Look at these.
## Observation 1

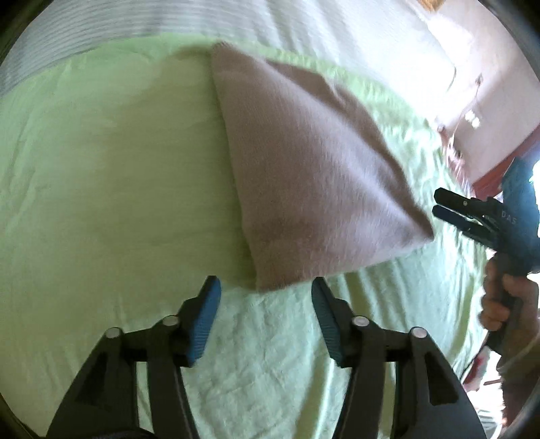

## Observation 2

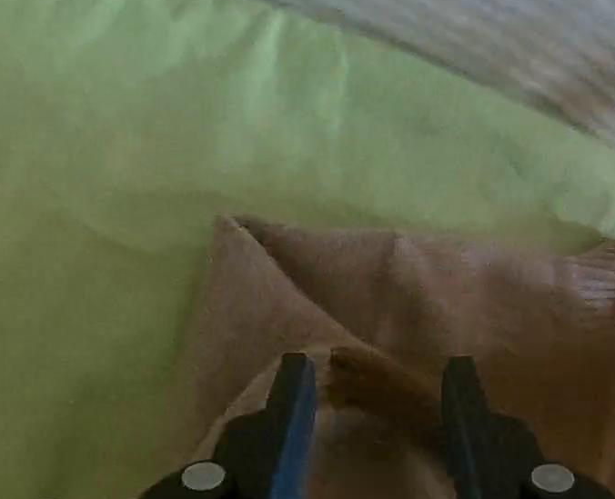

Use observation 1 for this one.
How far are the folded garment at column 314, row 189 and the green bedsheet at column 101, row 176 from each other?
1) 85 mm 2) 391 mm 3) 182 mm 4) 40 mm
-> 3)
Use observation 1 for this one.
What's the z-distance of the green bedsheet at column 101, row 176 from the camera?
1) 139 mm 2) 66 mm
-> 1)
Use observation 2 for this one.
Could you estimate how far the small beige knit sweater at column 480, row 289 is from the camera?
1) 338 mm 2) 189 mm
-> 2)
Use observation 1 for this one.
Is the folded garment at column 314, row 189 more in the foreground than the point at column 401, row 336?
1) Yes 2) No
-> 2)
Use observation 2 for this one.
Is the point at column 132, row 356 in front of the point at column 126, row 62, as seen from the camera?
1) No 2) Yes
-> 2)
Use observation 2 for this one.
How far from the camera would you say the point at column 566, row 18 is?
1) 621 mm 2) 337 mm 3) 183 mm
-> 3)
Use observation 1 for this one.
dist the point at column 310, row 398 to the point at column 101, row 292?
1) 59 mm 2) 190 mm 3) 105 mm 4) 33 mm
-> 2)
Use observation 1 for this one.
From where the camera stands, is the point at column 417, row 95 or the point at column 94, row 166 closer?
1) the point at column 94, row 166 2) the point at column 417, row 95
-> 1)
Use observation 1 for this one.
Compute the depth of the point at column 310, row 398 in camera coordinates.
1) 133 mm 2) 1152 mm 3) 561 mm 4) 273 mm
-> 1)
